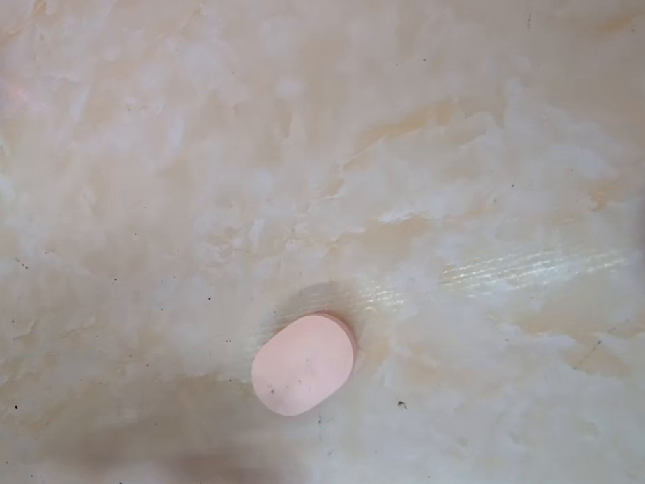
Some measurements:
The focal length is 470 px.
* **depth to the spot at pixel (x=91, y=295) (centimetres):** 30.0
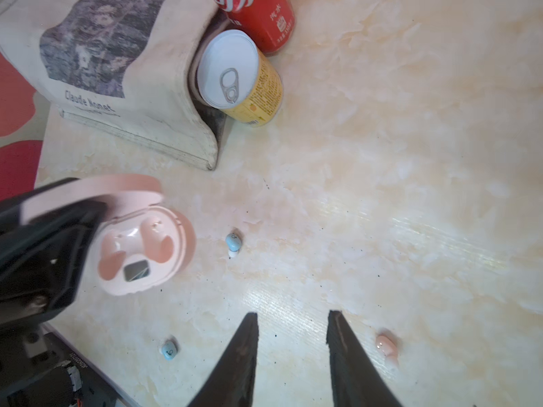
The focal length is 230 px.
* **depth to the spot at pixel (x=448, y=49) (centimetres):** 20.3
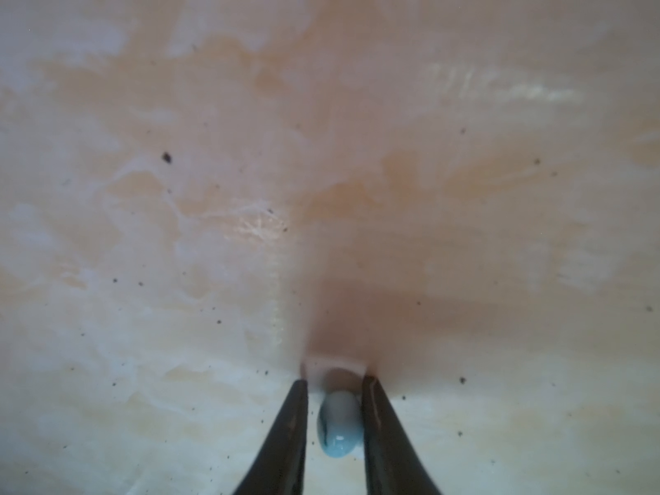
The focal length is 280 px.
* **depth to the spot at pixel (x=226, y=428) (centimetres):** 12.2
